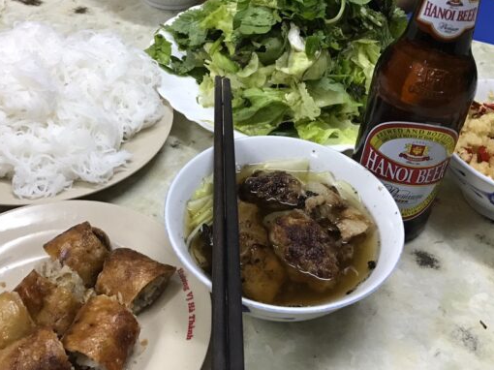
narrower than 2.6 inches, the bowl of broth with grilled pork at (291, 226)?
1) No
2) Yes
1
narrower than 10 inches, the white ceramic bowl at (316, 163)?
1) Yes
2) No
1
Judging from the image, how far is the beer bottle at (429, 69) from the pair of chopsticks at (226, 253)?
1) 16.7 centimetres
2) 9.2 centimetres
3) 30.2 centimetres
1
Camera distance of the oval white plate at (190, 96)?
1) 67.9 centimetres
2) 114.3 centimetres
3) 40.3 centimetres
1
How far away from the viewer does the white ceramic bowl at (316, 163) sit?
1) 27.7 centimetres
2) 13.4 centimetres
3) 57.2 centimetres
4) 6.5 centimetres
3
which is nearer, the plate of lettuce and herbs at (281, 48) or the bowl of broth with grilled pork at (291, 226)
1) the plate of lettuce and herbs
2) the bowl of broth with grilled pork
2
